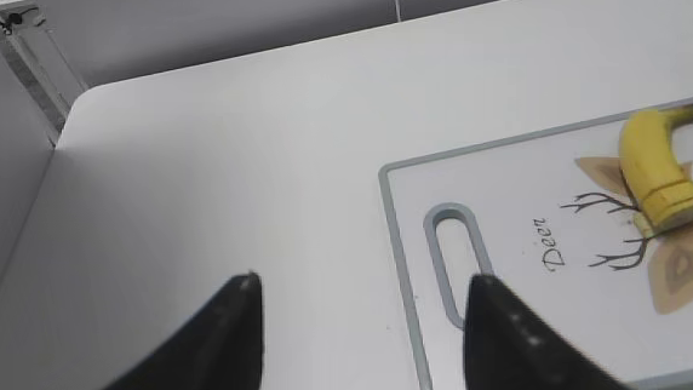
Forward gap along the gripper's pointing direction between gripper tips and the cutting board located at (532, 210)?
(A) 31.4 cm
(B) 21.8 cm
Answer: A
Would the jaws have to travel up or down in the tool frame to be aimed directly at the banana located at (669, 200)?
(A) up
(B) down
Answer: B
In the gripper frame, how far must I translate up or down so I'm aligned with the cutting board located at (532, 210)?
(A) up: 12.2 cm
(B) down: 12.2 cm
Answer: B
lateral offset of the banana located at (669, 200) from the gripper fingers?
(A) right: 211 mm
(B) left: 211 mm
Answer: A
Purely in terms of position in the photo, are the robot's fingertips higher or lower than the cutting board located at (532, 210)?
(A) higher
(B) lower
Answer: B
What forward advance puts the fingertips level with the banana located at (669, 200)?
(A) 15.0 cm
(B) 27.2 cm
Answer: B
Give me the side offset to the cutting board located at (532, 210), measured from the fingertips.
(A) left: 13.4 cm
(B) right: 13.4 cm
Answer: B
